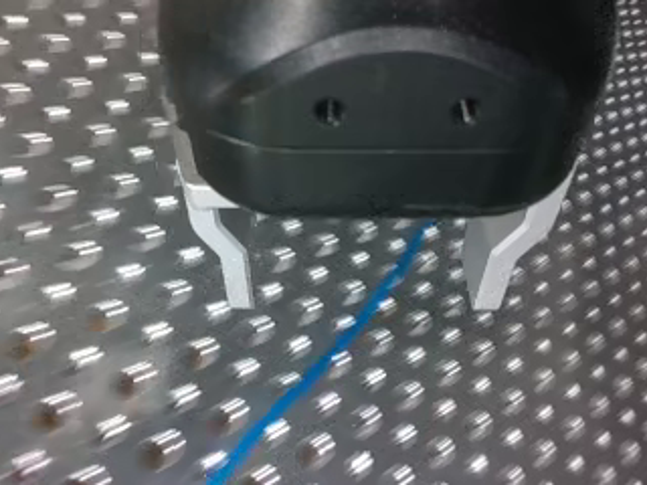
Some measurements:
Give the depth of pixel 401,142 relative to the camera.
8.1 cm.
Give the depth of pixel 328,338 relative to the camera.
20.0 cm.
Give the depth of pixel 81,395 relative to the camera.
15.6 cm.
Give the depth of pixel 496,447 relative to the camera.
20.7 cm.
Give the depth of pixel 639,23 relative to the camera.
47.1 cm.
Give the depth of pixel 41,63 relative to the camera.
20.4 cm.
